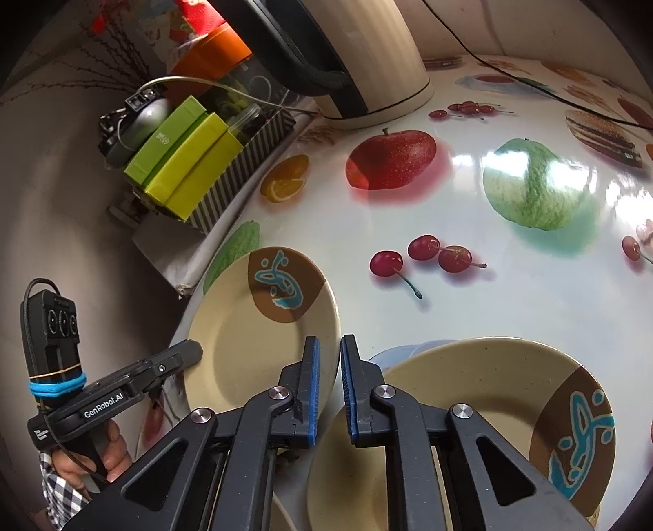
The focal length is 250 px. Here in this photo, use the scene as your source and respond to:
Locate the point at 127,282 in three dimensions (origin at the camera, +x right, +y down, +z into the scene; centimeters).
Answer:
(-75.8, 1.6, 74.3)

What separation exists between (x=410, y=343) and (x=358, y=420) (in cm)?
6.5

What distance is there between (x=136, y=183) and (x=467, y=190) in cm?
40.3

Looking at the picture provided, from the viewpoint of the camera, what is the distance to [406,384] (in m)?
0.10

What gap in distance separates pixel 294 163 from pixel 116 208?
31.12 inches

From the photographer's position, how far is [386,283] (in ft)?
0.47

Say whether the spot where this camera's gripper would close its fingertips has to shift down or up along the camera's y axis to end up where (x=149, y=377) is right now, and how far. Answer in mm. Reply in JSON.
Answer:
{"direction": "down", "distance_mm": 32}

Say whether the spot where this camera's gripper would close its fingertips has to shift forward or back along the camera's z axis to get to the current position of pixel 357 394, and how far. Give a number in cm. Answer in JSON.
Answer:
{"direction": "back", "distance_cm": 5.2}

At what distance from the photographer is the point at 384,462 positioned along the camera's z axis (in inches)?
3.61

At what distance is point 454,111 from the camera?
180mm

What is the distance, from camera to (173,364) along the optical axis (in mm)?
155

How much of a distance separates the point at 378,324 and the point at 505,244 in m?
0.09

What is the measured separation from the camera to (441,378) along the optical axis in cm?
9.1

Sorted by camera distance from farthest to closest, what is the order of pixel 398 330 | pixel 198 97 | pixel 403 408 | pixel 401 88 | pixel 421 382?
1. pixel 198 97
2. pixel 401 88
3. pixel 398 330
4. pixel 421 382
5. pixel 403 408

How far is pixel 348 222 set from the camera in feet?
0.59

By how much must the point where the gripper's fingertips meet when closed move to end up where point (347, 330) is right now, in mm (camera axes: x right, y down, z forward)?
(11, -6, 15)

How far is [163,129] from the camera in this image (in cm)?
25.2

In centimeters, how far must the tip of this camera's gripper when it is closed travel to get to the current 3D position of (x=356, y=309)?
3.1

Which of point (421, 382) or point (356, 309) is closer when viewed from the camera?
point (421, 382)

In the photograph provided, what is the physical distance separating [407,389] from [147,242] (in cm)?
65.3

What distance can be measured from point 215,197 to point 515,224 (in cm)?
31.8

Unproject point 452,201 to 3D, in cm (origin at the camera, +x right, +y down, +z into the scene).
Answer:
(8.2, -5.0, 14.3)

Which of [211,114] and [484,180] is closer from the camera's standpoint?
[484,180]

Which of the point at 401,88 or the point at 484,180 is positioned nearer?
the point at 484,180

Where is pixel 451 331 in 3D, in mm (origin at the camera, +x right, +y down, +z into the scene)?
(63, 27, 113)

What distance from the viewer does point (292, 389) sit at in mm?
82

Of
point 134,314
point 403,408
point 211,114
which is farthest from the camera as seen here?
point 134,314
